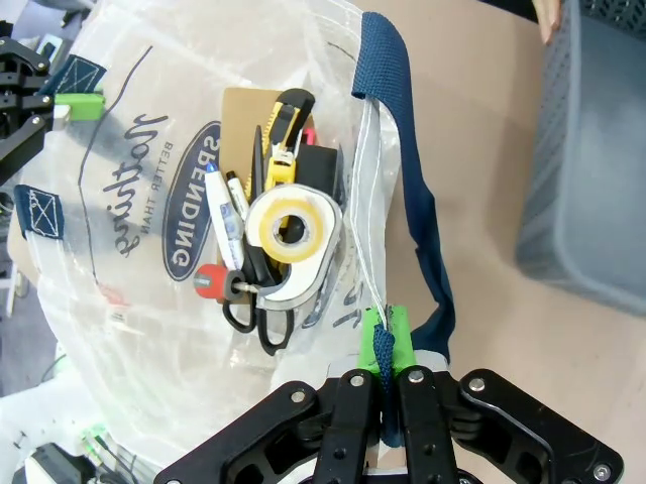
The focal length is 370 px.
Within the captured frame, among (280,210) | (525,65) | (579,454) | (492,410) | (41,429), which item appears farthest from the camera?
(41,429)

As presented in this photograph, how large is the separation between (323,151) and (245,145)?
0.06m

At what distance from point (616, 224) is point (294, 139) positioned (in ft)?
0.96

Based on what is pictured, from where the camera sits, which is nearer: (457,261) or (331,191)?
(331,191)

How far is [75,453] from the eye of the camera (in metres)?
0.58

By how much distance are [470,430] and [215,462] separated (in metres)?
0.07

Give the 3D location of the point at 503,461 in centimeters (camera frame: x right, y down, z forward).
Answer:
(5.3, 6.0, 8.4)

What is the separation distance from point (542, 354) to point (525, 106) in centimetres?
24.7

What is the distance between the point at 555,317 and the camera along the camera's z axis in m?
0.29

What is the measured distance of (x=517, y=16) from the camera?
1.024 feet

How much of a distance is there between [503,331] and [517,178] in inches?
5.73

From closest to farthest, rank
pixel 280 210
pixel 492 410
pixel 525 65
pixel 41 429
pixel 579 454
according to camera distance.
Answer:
pixel 579 454 < pixel 492 410 < pixel 280 210 < pixel 525 65 < pixel 41 429

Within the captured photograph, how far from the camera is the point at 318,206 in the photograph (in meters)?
0.21

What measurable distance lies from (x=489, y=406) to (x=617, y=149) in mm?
325

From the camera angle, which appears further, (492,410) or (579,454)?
(492,410)

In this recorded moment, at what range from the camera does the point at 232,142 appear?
0.24m

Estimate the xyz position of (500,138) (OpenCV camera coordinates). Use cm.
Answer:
(18.0, -11.3, 32.1)

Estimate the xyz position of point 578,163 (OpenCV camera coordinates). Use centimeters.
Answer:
(23.8, -8.1, 26.9)

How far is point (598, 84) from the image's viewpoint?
262 millimetres

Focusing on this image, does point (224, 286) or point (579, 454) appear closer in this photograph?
point (579, 454)

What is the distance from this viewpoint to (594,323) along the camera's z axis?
28.2 centimetres

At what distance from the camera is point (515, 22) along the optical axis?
0.31 meters

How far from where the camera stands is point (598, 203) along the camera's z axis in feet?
0.86
